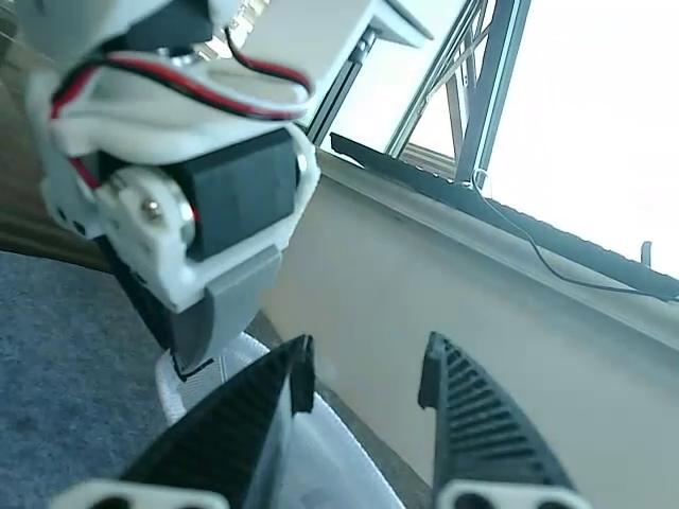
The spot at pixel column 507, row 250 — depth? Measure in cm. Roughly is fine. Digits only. 44
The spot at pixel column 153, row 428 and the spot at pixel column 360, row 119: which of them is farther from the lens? spot at pixel column 360, row 119
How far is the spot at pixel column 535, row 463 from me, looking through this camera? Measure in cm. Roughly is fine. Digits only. 8
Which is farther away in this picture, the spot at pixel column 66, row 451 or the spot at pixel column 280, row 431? spot at pixel column 66, row 451
